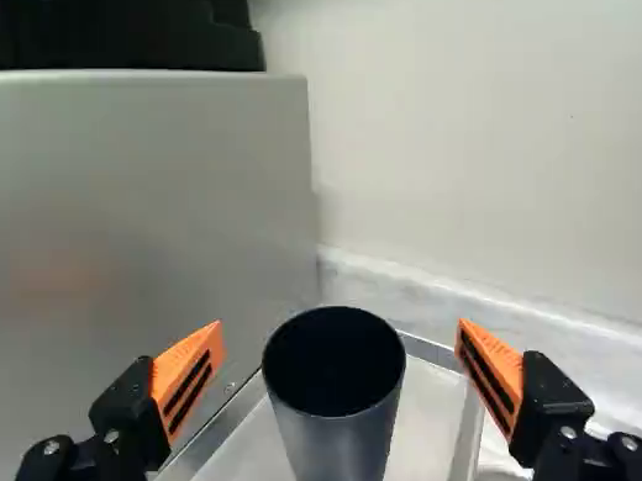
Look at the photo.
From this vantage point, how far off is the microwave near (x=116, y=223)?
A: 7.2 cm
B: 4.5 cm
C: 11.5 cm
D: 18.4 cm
D: 18.4 cm

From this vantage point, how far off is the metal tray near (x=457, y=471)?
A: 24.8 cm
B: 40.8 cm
A: 24.8 cm

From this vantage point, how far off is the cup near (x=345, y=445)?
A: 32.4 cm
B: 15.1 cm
B: 15.1 cm

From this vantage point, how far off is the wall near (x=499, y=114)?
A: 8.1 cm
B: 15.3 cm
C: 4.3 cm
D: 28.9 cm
D: 28.9 cm

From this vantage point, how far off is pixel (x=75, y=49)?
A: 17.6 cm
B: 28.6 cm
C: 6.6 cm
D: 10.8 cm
A: 17.6 cm

